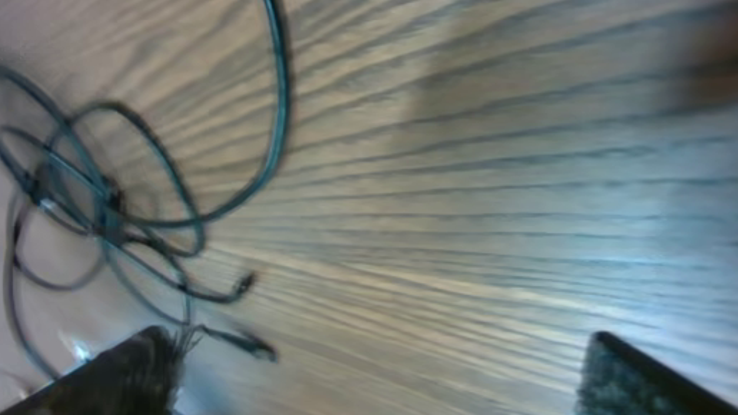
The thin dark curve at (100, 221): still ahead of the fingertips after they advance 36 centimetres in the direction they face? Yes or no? No
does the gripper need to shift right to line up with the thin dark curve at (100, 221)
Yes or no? No
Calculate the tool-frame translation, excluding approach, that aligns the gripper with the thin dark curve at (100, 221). Left 23.5 centimetres, down 11.2 centimetres
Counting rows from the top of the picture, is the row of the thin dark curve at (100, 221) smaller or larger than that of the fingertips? Smaller
